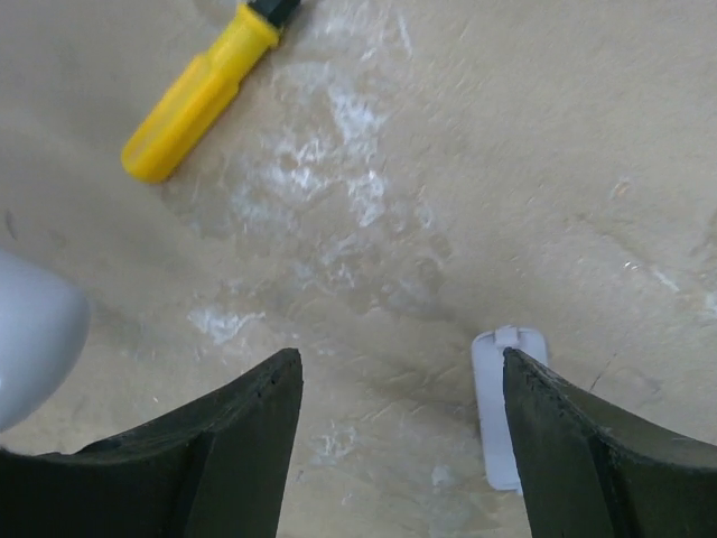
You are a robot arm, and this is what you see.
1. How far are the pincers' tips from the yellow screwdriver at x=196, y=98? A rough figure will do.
Approx. 129 mm
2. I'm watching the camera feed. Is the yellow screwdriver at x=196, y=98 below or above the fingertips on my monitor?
Above
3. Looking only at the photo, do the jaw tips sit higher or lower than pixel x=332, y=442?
Higher
